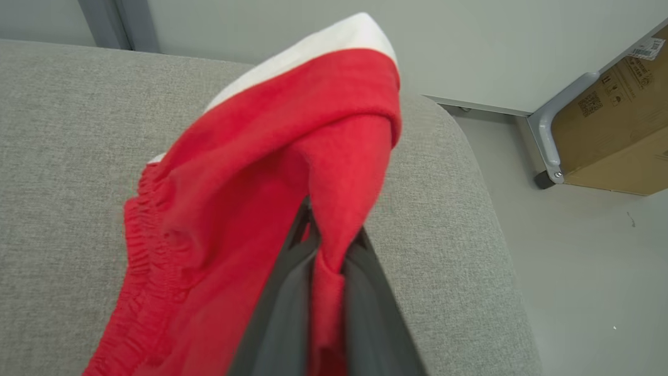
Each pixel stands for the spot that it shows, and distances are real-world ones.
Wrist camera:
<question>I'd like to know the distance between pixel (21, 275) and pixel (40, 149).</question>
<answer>7.1 centimetres</answer>
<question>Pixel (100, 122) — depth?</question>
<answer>17.6 centimetres</answer>
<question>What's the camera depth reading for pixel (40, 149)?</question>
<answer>16.3 centimetres</answer>
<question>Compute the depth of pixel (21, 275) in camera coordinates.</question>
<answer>14.0 centimetres</answer>
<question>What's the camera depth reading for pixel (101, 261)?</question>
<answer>15.3 centimetres</answer>
